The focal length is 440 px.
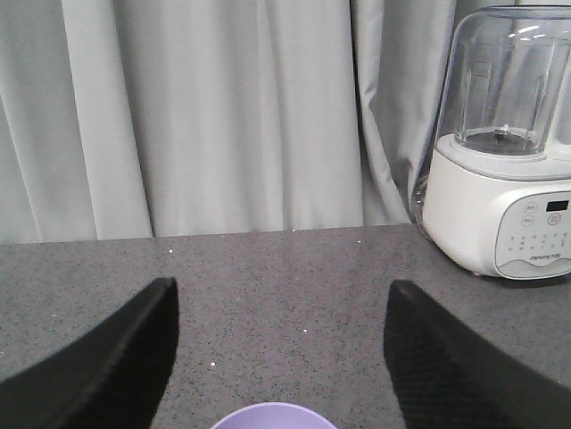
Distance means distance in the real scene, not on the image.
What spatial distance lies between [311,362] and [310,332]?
4.9 cm

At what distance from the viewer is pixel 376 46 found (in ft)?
2.220

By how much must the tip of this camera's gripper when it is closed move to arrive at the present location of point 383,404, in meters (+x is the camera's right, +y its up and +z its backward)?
(0.101, -0.181, -0.338)

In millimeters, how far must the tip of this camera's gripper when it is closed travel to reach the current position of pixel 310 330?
462

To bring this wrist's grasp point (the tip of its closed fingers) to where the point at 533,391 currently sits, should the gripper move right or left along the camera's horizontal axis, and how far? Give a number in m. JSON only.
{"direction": "right", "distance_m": 0.039}

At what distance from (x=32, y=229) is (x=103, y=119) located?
248 millimetres

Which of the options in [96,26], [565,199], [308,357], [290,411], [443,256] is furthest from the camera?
[443,256]

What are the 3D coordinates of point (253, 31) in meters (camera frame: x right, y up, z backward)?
(-0.048, 0.259, -0.683)

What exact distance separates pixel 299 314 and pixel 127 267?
292 mm

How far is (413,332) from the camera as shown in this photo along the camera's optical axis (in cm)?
10.0

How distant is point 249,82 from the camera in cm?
70.7

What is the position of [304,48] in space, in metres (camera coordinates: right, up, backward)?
(0.031, 0.237, -0.694)

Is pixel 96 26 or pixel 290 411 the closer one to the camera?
pixel 290 411

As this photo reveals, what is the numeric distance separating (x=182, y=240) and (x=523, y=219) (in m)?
0.528

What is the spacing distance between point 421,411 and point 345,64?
0.650m

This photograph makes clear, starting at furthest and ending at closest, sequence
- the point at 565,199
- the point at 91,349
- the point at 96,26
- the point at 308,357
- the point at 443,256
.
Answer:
1. the point at 443,256
2. the point at 96,26
3. the point at 565,199
4. the point at 308,357
5. the point at 91,349

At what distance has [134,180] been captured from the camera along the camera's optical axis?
2.404 ft

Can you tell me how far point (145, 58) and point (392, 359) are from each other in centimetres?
67.2

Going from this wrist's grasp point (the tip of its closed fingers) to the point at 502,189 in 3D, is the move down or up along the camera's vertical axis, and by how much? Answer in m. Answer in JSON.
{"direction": "up", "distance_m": 0.044}

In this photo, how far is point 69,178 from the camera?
0.735 metres

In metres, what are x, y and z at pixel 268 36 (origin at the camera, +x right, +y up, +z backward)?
(-0.025, 0.254, -0.687)

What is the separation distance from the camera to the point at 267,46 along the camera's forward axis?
692mm

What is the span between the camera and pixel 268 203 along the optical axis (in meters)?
0.788

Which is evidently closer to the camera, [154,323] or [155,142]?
[154,323]

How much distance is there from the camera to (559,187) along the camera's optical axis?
0.572 meters

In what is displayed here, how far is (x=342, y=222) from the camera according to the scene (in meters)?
0.807

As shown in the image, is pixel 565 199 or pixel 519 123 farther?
pixel 519 123
